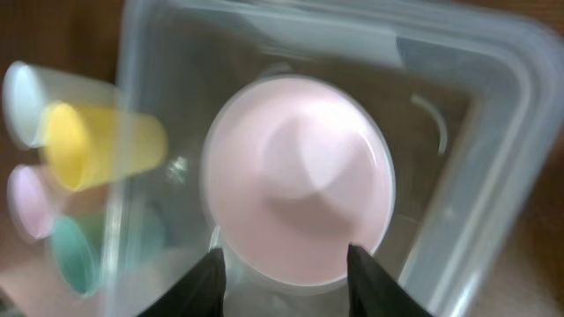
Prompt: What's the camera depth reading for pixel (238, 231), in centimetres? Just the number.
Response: 20.3

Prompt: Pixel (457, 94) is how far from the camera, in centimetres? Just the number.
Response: 16.6

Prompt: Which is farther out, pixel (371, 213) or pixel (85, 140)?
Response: pixel (85, 140)

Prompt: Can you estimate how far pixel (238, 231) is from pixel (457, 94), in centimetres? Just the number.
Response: 16.5

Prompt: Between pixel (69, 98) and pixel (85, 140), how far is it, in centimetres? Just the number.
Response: 7.6

